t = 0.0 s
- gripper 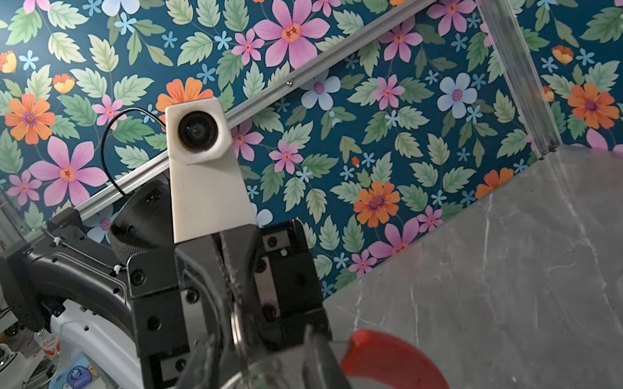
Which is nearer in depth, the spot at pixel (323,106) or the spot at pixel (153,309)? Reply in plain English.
The spot at pixel (153,309) is closer to the camera.
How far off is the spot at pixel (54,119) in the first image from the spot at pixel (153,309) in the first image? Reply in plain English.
~60.7 centimeters
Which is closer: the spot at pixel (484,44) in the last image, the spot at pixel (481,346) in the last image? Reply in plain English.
The spot at pixel (481,346) in the last image is the nearer one.
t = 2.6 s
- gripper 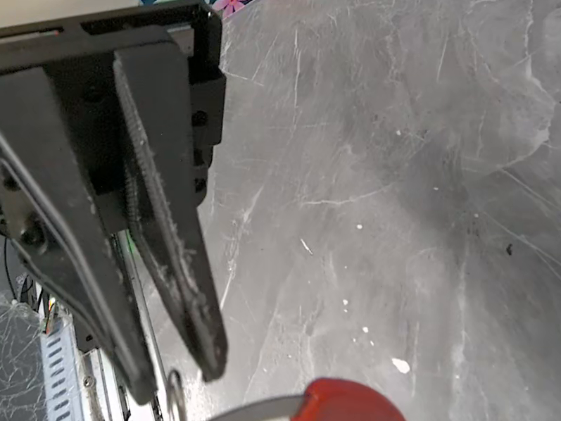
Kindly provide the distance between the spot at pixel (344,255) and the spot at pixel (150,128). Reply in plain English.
About 35.7 centimeters apart.
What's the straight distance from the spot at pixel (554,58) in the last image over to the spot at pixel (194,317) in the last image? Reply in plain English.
Somewhere around 50.4 centimeters.
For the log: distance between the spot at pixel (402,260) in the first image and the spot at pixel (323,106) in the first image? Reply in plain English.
32.1 centimeters or so.
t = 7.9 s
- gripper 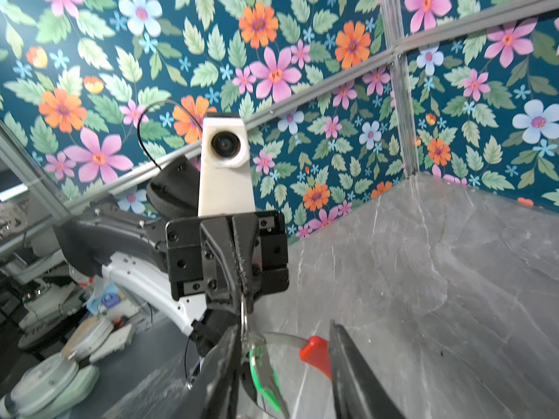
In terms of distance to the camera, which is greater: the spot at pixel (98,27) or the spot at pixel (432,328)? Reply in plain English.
The farther one is the spot at pixel (98,27).
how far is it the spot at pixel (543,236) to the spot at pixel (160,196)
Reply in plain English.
Roughly 70.9 centimeters in a straight line.
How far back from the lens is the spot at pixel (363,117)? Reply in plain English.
Close to 77.9 centimeters.
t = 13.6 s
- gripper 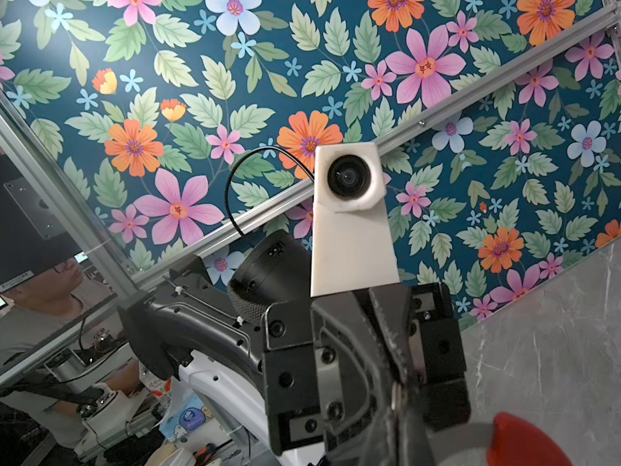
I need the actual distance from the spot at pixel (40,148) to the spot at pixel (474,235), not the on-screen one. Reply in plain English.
77.7 centimeters
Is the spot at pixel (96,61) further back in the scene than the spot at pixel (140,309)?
yes
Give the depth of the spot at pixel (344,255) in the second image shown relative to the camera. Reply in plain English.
Somewhere near 45.6 centimeters.
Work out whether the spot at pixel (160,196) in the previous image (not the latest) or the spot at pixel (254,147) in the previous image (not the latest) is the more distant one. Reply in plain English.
My answer is the spot at pixel (254,147) in the previous image (not the latest).
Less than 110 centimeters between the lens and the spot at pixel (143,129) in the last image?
yes
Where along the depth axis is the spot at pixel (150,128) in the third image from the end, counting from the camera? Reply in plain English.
That's 11.5 centimeters.
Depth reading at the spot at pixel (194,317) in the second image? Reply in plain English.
Approximately 10.2 centimeters.
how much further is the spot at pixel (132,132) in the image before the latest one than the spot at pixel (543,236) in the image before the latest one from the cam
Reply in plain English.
Roughly 13.5 centimeters farther from the camera.
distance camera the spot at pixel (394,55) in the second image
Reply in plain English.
Roughly 55.5 centimeters from the viewpoint.
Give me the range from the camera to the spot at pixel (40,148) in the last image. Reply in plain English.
I'd estimate 70.2 centimeters.
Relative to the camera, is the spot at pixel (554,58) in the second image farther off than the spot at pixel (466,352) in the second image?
yes
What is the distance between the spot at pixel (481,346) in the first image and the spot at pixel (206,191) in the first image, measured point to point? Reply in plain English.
Just about 46.0 centimeters.
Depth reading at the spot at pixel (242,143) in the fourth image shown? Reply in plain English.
About 68.9 centimeters.
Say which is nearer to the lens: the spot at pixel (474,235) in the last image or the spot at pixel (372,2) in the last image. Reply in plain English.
The nearer one is the spot at pixel (372,2) in the last image.
